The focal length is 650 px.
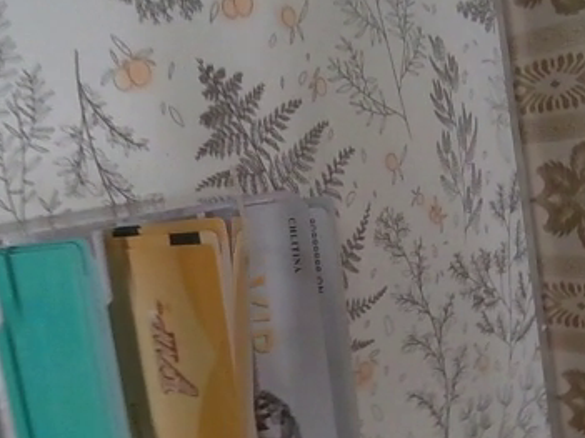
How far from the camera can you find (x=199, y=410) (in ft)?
0.687

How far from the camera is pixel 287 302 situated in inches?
8.50

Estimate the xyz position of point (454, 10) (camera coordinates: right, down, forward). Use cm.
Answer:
(8.6, -11.1, 36.8)

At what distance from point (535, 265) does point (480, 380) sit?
86 mm

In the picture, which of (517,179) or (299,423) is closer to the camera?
(299,423)

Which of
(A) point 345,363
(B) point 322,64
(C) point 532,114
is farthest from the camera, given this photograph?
(C) point 532,114

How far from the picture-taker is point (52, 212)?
23.3 centimetres

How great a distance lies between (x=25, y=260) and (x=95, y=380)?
4.2 centimetres

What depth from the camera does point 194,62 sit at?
270 millimetres

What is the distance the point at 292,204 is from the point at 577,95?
0.852ft

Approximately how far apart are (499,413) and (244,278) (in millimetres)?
251

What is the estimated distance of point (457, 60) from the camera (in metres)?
0.369

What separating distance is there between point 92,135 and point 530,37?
289 mm

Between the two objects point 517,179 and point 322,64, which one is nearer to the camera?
point 322,64

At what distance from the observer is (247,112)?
0.285 meters

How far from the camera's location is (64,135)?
23.6 cm

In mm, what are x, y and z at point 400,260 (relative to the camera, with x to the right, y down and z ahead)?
(56, 22, 342)

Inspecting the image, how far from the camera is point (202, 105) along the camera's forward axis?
27.2 centimetres

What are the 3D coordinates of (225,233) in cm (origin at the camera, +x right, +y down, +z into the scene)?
(-2.1, 0.5, 20.0)

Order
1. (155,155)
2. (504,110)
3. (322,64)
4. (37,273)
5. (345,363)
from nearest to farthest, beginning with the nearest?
1. (37,273)
2. (345,363)
3. (155,155)
4. (322,64)
5. (504,110)

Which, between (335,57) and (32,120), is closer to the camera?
(32,120)

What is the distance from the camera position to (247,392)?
0.205 metres

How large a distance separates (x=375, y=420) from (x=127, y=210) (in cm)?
17.2
